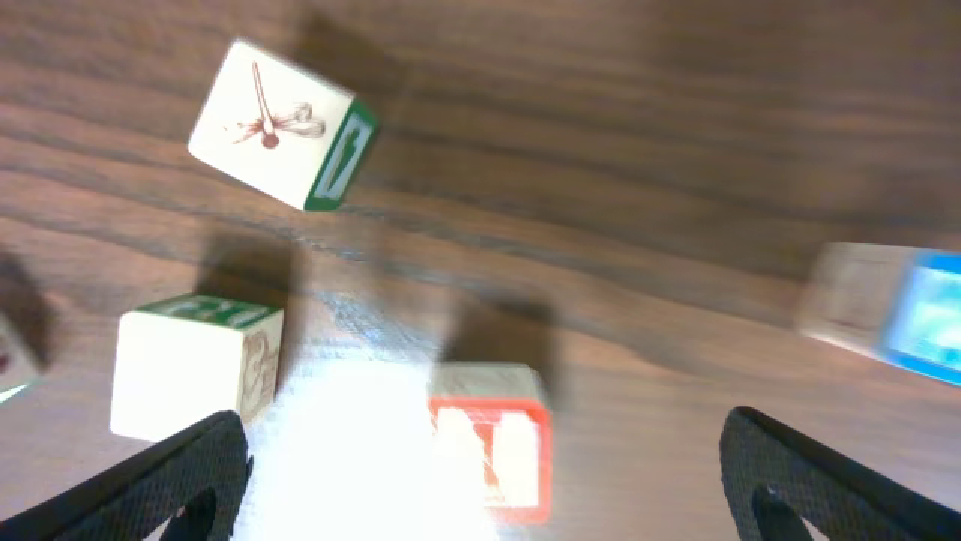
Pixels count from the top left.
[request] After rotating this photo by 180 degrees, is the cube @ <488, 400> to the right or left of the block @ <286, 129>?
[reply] left
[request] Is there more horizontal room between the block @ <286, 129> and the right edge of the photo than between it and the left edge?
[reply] yes
